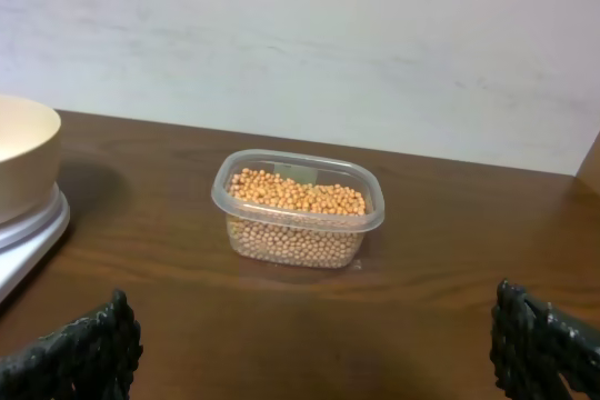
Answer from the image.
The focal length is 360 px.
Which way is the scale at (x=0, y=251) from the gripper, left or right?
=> Left.
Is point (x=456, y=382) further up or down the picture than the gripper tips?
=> Down.
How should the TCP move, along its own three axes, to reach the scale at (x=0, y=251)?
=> 24.4 cm to the left, 8.5 cm down, 16.6 cm forward.
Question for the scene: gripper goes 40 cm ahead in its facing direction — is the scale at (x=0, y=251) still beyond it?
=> Nope.
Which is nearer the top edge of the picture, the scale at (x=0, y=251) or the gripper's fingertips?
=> The scale at (x=0, y=251).
